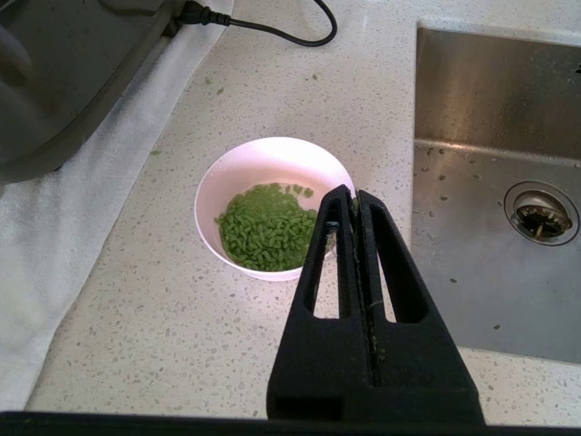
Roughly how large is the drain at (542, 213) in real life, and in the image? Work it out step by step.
Actual span: about 10.4 cm
Edges: (504, 201), (578, 225)
Span in the image = sqrt((578 - 504)^2 + (225 - 201)^2) = 78 px
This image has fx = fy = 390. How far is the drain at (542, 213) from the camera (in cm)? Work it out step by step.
Depth = focal length * actual span / span in the image = 390 * 10.4 / 78 = 52.0 cm
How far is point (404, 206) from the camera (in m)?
0.325
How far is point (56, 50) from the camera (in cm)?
24.9
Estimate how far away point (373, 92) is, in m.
0.384
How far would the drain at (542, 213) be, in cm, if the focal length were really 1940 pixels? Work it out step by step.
Depth = focal length * actual span / span in the image = 1940 * 10.4 / 78 = 258.7 cm
